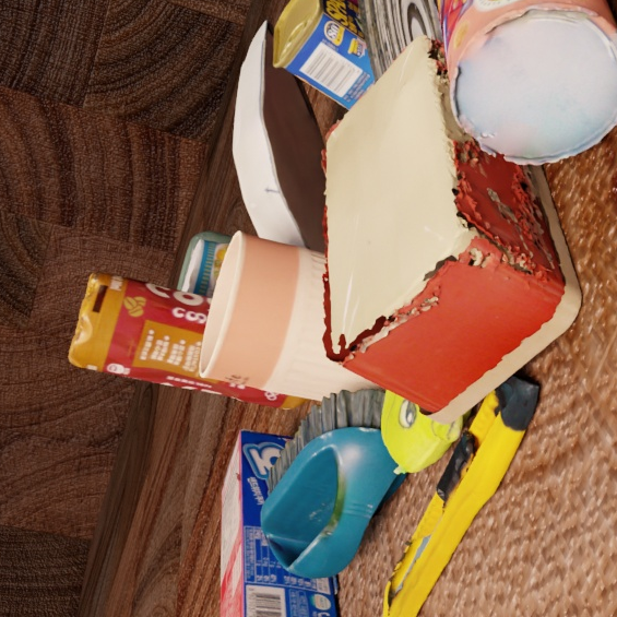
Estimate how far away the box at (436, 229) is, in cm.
43.0
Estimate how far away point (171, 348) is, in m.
0.584
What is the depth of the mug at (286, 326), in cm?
57.3
